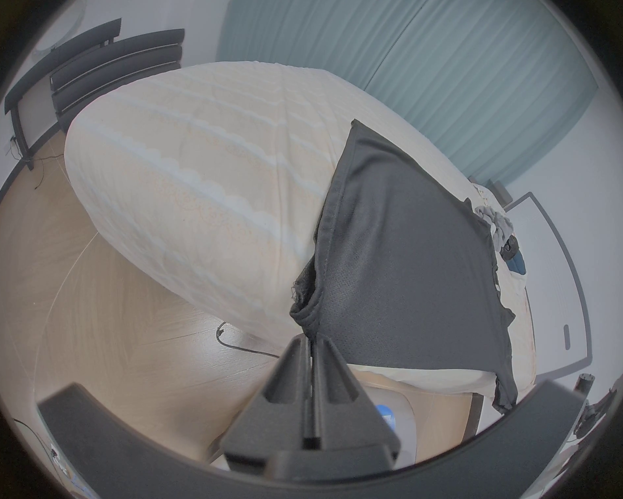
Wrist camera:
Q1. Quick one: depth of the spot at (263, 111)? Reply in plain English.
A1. The depth at the spot at (263, 111) is 21.7 centimetres.

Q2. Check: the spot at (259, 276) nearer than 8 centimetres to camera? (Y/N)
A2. N

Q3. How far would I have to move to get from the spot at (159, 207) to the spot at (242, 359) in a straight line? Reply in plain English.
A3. A straight line from the spot at (159, 207) to the spot at (242, 359) would be 46.2 centimetres long.

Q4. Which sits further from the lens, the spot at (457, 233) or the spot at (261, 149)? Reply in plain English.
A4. Between the spot at (261, 149) and the spot at (457, 233), the one lying at greater depth is the spot at (457, 233).

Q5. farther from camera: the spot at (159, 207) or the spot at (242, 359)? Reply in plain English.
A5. Given the spot at (159, 207) and the spot at (242, 359), the farther one from the lens is the spot at (242, 359).

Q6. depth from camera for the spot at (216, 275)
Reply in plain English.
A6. The depth of the spot at (216, 275) is 13.1 centimetres.

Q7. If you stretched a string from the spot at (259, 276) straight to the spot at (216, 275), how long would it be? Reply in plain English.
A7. From the spot at (259, 276) to the spot at (216, 275) it is 4.0 centimetres.

